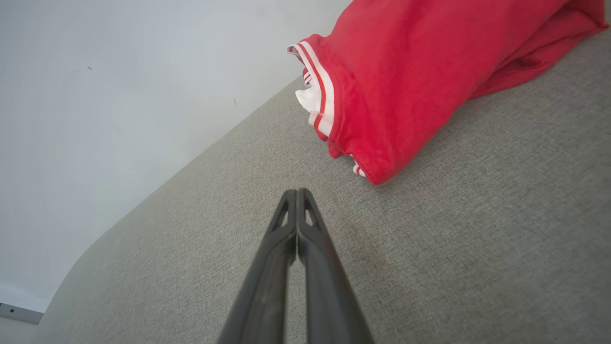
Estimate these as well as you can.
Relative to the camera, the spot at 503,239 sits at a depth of 11 centimetres.
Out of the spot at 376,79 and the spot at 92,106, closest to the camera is the spot at 376,79.
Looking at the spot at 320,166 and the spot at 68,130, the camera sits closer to the spot at 320,166.
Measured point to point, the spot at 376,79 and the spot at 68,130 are 71 centimetres apart.
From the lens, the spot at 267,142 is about 29 centimetres away.
